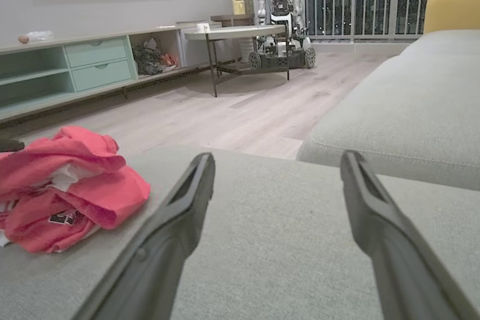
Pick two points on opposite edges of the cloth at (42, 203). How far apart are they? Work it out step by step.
Actual size ≈ 11.0 cm
Opposite edges: (22, 150), (60, 251)
Apparent size = √((60 - 22)² + (251 - 150)²) = 108 px
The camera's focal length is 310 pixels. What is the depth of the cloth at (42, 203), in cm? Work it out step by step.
Depth = focal length × actual size / apparent size = 310 × 11.0 / 108 = 31.6 cm
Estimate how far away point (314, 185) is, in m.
0.399
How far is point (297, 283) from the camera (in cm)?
25.1
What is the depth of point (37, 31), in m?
1.998
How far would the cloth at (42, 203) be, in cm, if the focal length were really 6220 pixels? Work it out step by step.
Depth = focal length × actual size / apparent size = 6220 × 11.0 / 108 = 633.5 cm
